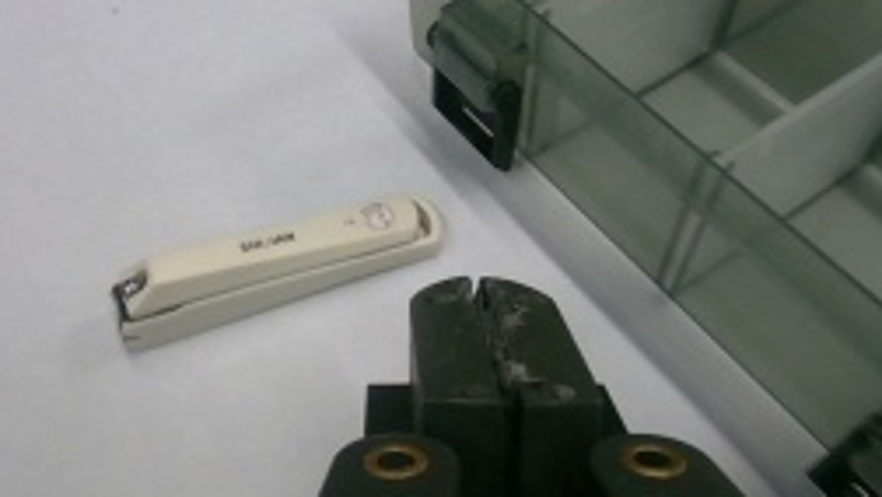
Estimate the physical length of the clipper from the picture. A rough figure will do.
7 cm.
Planning a pinch grasp: is the clipper narrower than the 4 cm finger gap? Return a boolean.
True
What depth does the camera see the clipper at? A rough figure will do.
16 cm.
